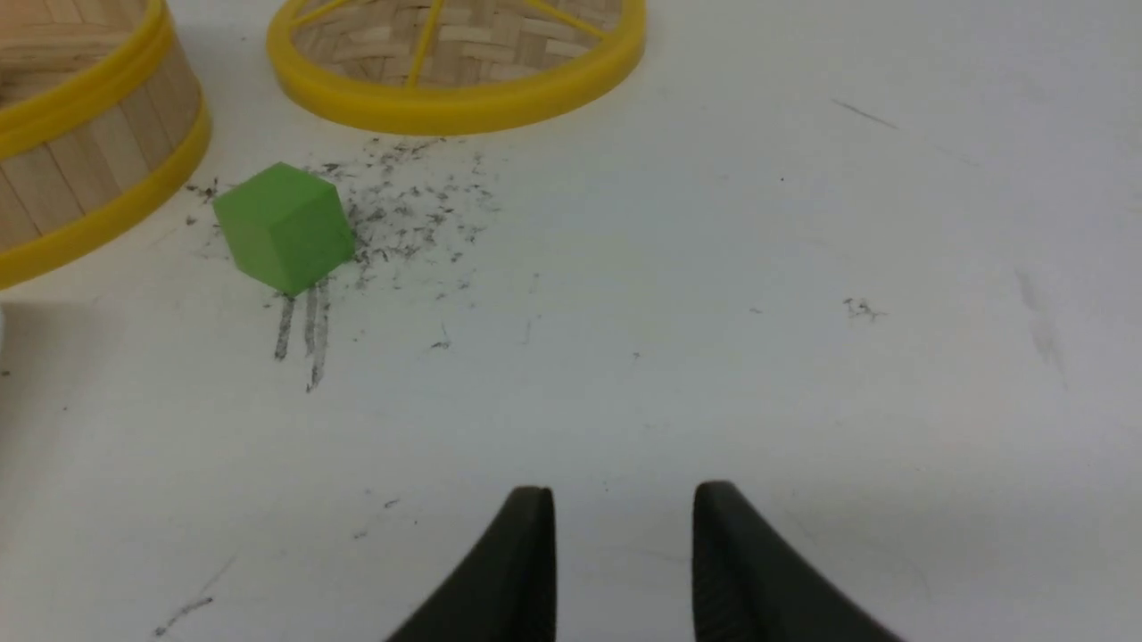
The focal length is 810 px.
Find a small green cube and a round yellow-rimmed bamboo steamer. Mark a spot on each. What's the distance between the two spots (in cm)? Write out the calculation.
Small green cube: at (287, 233), depth ≈ 31.3 cm
Round yellow-rimmed bamboo steamer: at (434, 68), depth ≈ 41.7 cm
Offset across the image ≈ 10.5 cm
Depth offset = 41.7 − 31.3 = 10.4 cm
Straight-line distance = √(offset across the image² + depth offset²) = √(10.5² + 10.4²) = 14.8 cm
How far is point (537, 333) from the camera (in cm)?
31.0
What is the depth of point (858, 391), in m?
0.286
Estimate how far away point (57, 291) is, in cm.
33.5
